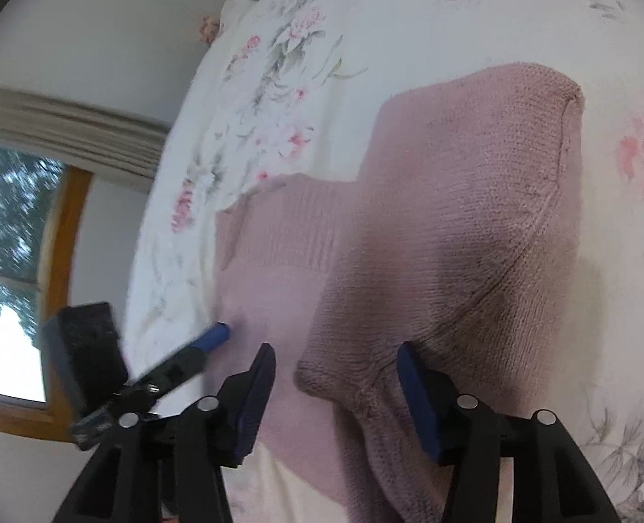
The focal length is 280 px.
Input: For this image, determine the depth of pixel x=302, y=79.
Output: 0.33 m
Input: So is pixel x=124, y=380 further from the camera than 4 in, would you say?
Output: yes
